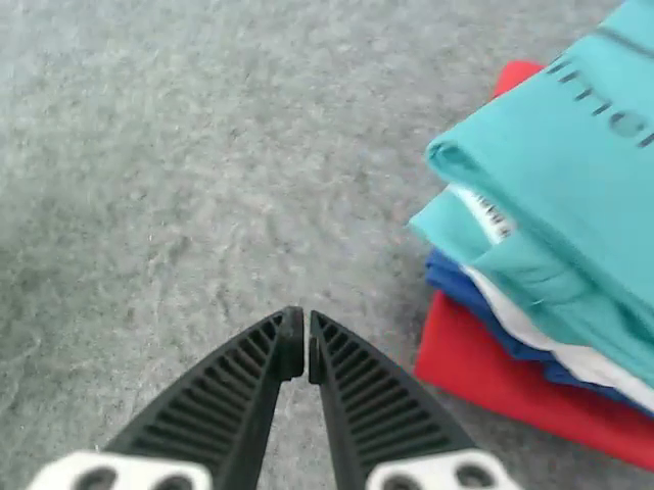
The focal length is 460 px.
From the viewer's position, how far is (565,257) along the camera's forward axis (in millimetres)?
135

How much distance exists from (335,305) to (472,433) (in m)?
0.081

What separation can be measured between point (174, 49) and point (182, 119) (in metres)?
0.058

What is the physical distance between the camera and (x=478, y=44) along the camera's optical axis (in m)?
0.275

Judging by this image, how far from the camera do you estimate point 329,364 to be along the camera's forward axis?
0.107 metres

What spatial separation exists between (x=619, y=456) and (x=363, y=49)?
0.243 metres

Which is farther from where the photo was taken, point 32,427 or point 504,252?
point 32,427

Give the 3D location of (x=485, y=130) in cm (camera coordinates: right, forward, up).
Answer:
(4.9, 15.1, 3.8)

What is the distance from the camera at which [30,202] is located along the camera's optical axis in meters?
0.261

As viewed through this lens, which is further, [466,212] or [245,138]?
[245,138]

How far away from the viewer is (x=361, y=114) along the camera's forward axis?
26.4 centimetres

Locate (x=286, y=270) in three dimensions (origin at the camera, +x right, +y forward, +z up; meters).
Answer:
(-0.025, 0.232, -0.012)

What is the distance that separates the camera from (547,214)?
135 millimetres

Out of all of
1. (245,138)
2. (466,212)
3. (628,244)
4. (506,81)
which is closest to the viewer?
(628,244)

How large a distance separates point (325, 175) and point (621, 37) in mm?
143

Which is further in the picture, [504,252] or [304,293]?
[304,293]

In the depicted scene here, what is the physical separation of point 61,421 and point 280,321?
0.153 m

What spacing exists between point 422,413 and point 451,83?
8.71 inches

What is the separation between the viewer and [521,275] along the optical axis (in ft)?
0.451

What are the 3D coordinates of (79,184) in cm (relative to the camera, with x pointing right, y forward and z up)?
(-14.6, 26.3, 3.5)

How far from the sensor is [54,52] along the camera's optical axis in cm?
30.6

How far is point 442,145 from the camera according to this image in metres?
0.154

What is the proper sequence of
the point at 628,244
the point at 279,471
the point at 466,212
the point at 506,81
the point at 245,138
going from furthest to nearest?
the point at 245,138, the point at 506,81, the point at 279,471, the point at 466,212, the point at 628,244
